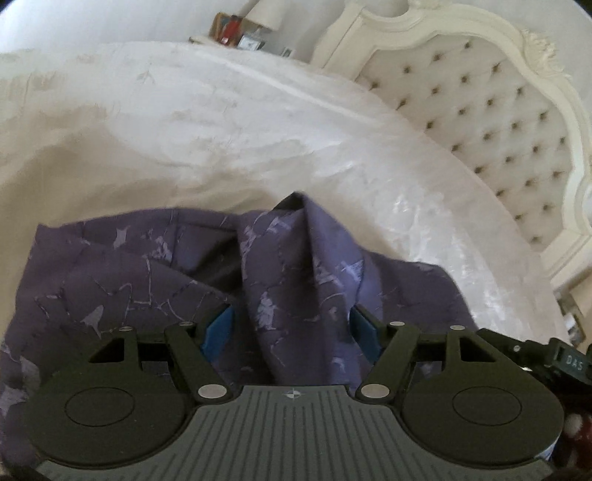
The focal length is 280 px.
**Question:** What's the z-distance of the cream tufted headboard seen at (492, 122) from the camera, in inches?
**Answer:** roughly 35.6 inches

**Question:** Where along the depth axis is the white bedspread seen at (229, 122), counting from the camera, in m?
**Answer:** roughly 0.337 metres

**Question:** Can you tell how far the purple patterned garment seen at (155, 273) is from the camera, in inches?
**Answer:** roughly 5.4 inches

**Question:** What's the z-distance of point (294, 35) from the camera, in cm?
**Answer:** roughly 115.2 centimetres

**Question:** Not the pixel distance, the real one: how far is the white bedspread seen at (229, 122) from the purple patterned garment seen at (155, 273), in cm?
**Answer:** roughly 27.0 centimetres

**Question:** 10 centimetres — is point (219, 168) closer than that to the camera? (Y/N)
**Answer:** N

